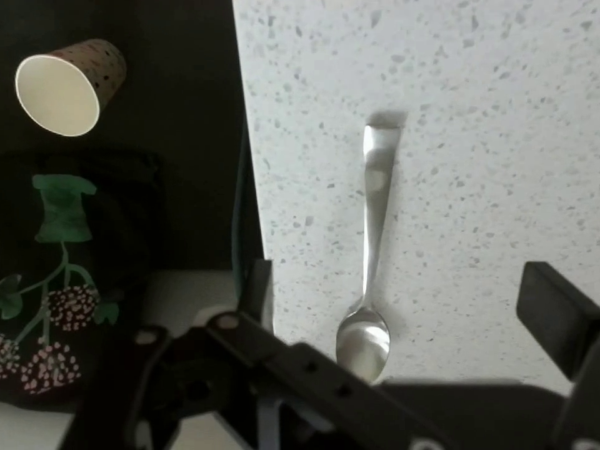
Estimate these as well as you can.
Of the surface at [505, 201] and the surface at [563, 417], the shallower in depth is the surface at [563, 417].
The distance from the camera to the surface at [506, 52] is 0.18 m.
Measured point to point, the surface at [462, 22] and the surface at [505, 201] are 0.09 m apart.
